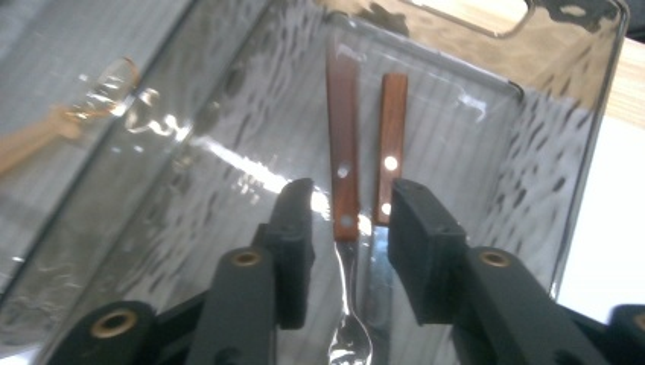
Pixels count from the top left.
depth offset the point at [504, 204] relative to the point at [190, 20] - 3.4 centimetres
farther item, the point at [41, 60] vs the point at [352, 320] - the point at [41, 60]
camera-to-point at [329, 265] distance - 19.2 centimetres
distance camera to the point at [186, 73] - 16.2 centimetres
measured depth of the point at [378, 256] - 19.3 centimetres
